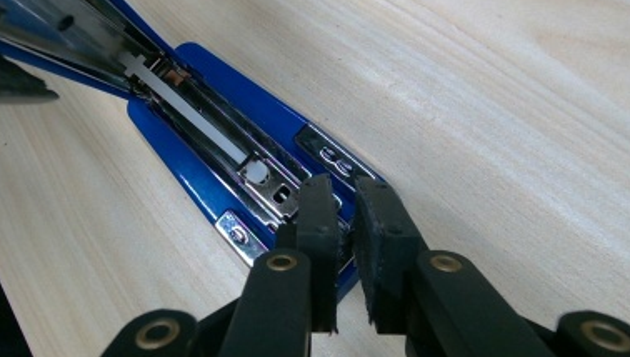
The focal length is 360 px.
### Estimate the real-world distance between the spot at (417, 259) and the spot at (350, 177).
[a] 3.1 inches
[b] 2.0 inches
[b] 2.0 inches

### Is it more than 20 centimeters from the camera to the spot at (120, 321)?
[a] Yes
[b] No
[b] No

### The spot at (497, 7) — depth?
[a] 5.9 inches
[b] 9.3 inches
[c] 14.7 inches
[a] 5.9 inches

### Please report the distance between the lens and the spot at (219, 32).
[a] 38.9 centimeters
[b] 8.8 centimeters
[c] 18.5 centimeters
[c] 18.5 centimeters

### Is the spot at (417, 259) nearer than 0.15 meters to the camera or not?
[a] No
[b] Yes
[b] Yes

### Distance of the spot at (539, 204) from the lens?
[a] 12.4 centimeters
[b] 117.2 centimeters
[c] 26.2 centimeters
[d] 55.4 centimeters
[a] 12.4 centimeters

